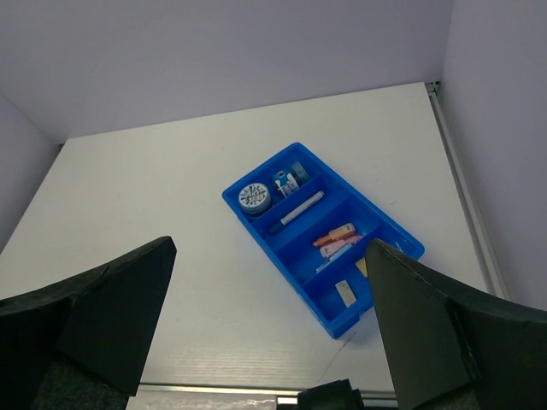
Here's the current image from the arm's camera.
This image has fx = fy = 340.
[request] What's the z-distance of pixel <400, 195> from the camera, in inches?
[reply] about 26.6 in
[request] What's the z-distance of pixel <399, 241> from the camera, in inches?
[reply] about 22.2 in
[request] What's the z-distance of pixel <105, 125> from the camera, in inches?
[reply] about 40.5 in
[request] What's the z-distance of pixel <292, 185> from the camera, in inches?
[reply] about 26.8 in
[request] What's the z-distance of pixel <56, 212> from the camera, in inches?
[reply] about 35.1 in
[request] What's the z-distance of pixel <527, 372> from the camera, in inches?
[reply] about 2.2 in
